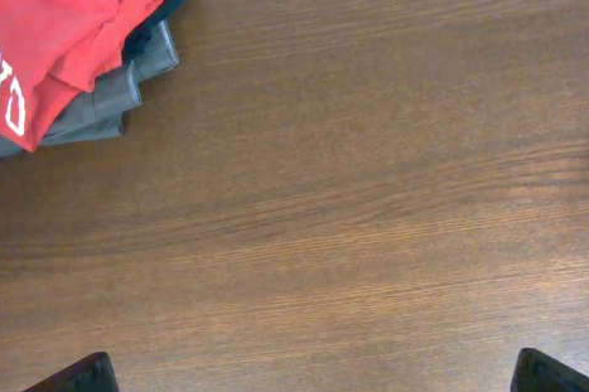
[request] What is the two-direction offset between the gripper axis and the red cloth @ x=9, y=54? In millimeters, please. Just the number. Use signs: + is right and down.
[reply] (-242, -54)
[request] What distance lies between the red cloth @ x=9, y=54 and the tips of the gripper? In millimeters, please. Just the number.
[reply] 370
